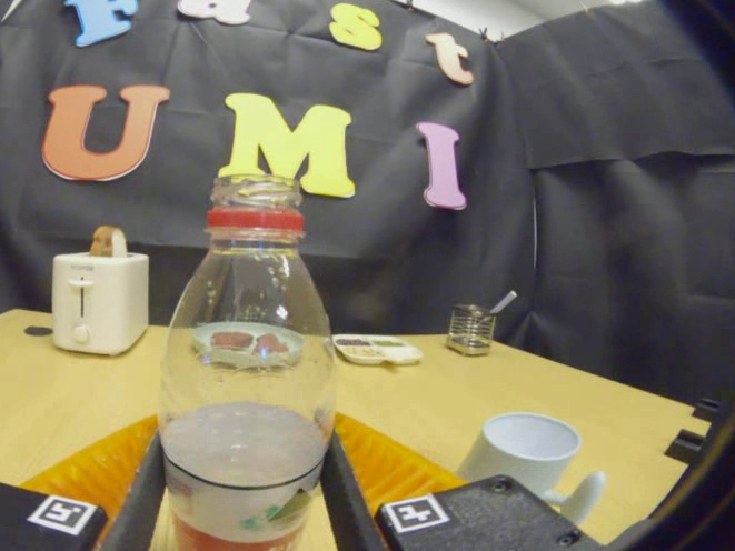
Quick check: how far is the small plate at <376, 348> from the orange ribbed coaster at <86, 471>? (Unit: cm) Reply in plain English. Straight line: 58.7 cm.
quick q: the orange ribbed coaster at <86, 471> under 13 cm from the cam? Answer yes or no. Yes
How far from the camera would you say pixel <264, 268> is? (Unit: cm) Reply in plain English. Somewhere near 10.3 cm.
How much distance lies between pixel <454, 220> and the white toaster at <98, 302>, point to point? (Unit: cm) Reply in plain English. That's roughly 93.7 cm.
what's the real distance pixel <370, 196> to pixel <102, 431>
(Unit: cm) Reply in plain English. Roughly 83.1 cm.
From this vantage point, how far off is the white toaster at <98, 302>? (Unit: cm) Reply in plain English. Approximately 38.5 cm.
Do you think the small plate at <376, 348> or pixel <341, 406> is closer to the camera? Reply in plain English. Pixel <341, 406>, by the look of it.
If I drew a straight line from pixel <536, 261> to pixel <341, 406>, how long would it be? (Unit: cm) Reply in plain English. My estimate is 106.9 cm.
